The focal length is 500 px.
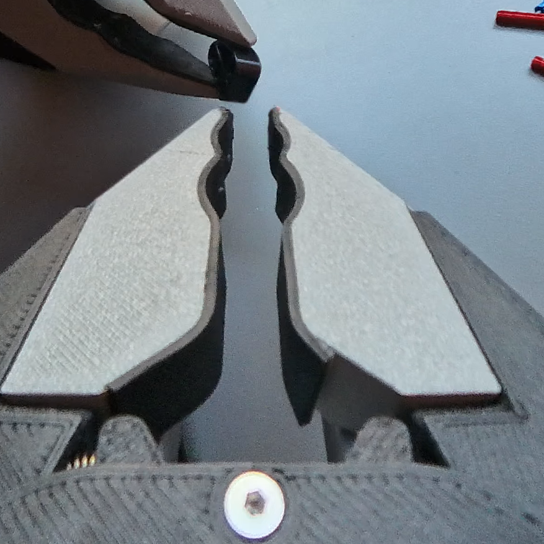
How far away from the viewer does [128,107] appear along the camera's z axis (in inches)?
8.88

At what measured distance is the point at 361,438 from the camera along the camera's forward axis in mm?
65

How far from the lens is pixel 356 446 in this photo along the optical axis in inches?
2.57

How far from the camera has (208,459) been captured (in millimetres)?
171

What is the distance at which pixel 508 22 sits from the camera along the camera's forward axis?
20.0cm

